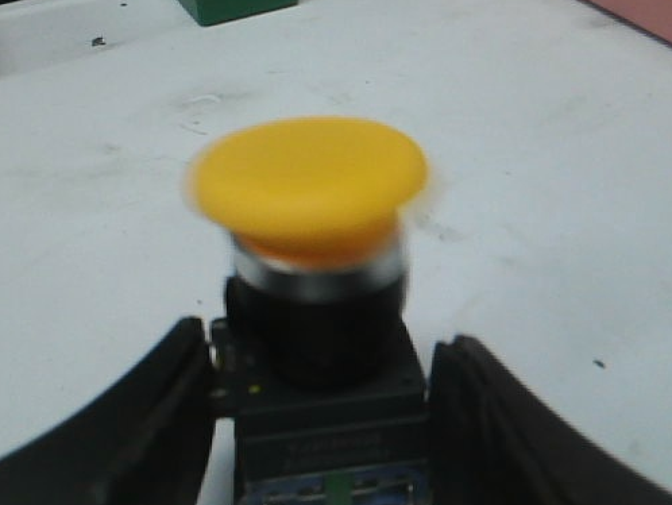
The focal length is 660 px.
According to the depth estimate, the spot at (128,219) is 20 centimeters from the camera.
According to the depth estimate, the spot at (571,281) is 18 centimeters from the camera.
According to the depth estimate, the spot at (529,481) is 8 centimeters from the camera.
